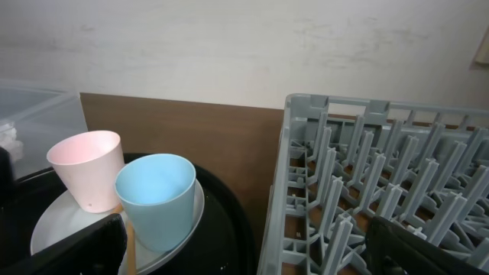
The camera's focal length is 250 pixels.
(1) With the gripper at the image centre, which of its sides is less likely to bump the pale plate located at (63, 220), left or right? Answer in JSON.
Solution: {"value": "right"}
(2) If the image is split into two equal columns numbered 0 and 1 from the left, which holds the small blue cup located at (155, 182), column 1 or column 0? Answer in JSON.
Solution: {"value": "column 0"}
